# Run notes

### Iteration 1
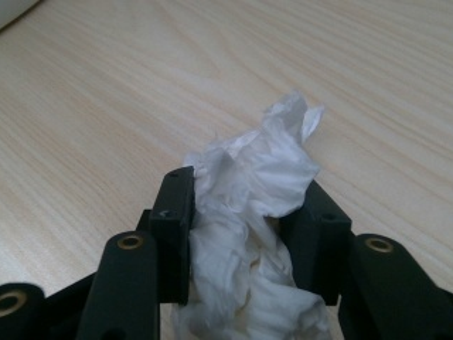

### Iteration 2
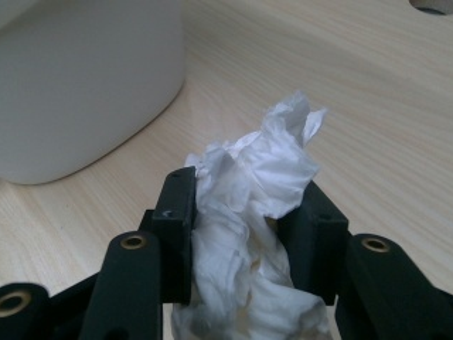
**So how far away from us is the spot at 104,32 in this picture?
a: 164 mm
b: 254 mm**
a: 164 mm

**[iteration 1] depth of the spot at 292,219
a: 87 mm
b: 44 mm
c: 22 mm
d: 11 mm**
a: 87 mm

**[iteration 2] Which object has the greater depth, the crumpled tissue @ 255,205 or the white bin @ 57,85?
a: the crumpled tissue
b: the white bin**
b: the white bin

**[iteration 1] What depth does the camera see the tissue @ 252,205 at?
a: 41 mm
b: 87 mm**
b: 87 mm

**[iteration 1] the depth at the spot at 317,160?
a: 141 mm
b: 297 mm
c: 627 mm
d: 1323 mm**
a: 141 mm

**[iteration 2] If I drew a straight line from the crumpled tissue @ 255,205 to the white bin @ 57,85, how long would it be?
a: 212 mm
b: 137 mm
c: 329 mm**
b: 137 mm

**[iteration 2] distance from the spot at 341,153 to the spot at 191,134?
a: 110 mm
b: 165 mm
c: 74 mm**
a: 110 mm

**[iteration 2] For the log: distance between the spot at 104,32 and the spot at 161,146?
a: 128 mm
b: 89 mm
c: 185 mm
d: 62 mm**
b: 89 mm

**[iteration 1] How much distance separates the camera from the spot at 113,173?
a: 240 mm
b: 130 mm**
b: 130 mm

